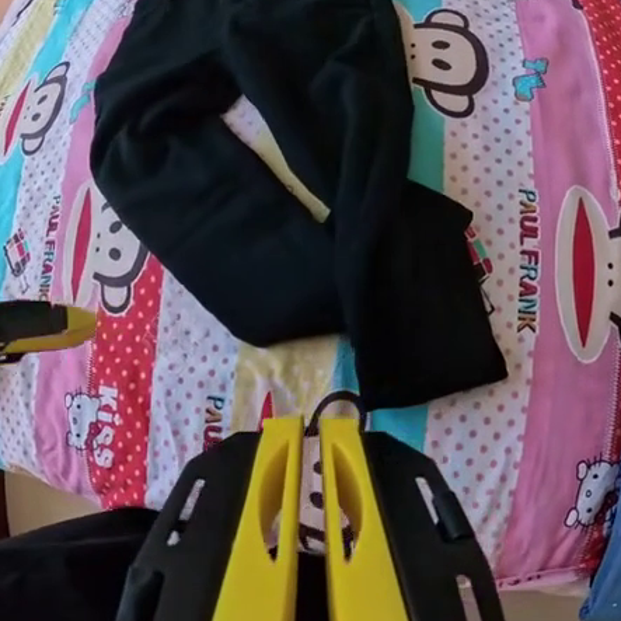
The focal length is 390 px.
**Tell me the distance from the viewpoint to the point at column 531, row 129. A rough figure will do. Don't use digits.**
forty-eight centimetres

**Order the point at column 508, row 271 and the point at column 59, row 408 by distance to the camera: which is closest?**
the point at column 508, row 271

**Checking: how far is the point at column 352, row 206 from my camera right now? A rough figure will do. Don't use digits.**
forty-six centimetres

